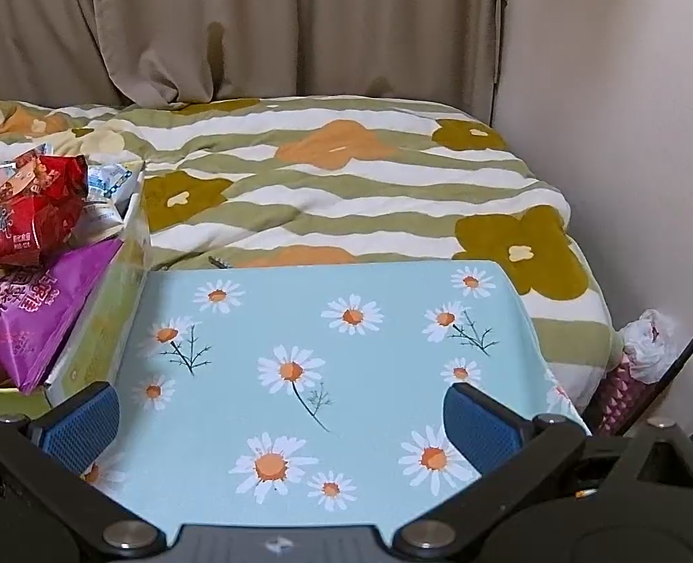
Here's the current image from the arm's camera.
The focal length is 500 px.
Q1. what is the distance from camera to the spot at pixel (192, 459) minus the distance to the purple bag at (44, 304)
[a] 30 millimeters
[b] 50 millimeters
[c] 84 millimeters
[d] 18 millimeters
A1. [c] 84 millimeters

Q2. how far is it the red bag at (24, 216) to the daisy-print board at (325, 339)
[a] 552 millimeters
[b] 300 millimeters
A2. [b] 300 millimeters

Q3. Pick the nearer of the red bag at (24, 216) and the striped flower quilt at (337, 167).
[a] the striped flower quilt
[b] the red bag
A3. [b] the red bag

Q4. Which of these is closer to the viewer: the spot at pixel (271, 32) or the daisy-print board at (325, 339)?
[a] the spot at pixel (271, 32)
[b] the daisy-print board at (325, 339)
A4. [b] the daisy-print board at (325, 339)

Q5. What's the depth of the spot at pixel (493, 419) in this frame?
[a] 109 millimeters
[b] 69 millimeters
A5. [a] 109 millimeters

